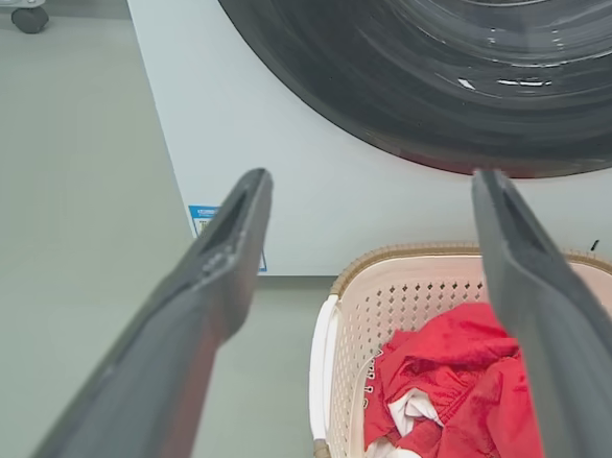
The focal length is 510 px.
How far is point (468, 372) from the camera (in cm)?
45.0
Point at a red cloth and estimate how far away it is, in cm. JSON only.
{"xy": [453, 358], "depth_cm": 44.7}
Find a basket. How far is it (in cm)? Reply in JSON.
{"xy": [406, 283], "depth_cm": 48.5}
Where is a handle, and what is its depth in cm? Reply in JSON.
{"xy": [328, 319], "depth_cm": 41.9}
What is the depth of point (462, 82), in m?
0.398
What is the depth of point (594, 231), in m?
0.546
